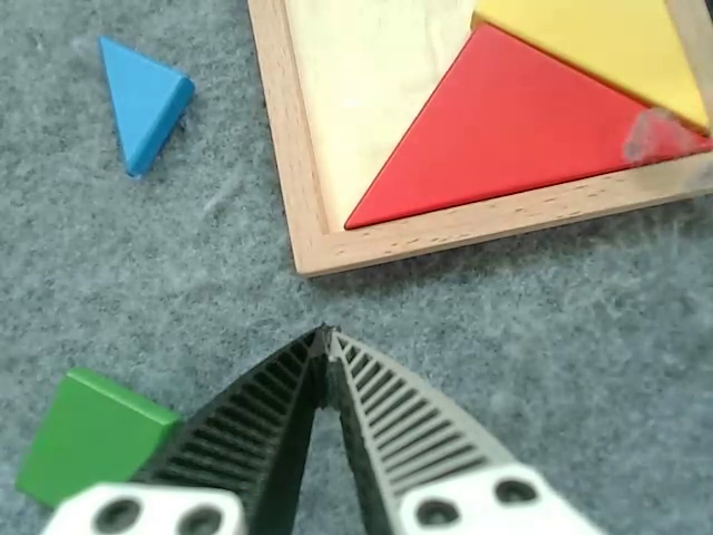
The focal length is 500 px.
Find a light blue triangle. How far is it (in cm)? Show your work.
Pixel: (143, 99)
Opposite edges: (113, 108), (193, 91)
Size in pixels = √((193 - 113)² + (108 - 91)²) = 82 px
Actual size ≈ 2.4 cm
Distance from the camera = focal length · actual size / size in pixels = 500 · 2.4 / 82 = 14.6 cm
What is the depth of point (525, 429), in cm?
12.8
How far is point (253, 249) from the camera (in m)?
0.146
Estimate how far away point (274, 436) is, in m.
0.092
